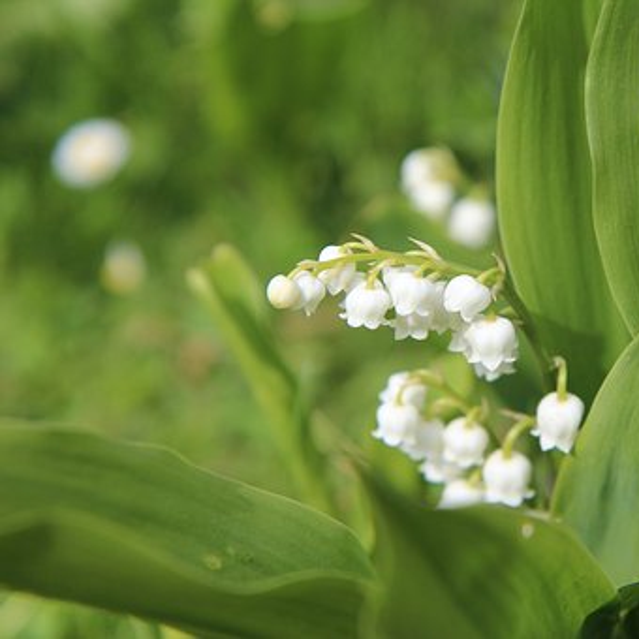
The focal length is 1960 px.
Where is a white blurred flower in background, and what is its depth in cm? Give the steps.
Location: (91, 153)
Edges: (55, 171), (128, 132)
Span in the image = sqrt((128 - 55)^2 + (171 - 132)^2) = 83 px
Real span: about 2.3 cm
Distance = focal length * real span / span in the image = 1960 * 2.3 / 83 = 54.3 cm
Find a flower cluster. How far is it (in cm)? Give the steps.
Location: (408, 299)
Edges: (277, 275), (515, 329)
Span in the image = sqrt((515 - 277)^2 + (329 - 275)^2) = 244 px
Real span: about 3.1 cm
Distance = focal length * real span / span in the image = 1960 * 3.1 / 244 = 24.9 cm
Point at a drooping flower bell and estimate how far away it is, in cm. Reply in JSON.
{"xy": [559, 421], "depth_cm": 25.5}
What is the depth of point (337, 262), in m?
0.25
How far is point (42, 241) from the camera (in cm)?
52.7
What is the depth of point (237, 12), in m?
0.45
